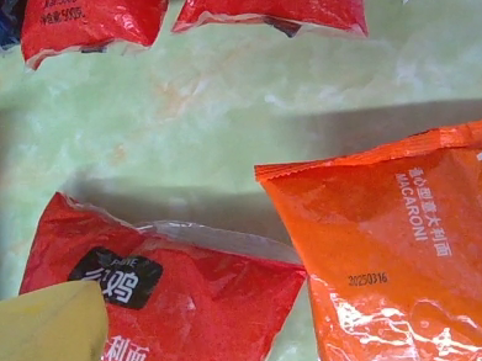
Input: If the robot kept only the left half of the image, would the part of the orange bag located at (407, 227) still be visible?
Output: no
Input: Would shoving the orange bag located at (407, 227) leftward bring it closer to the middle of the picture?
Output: yes
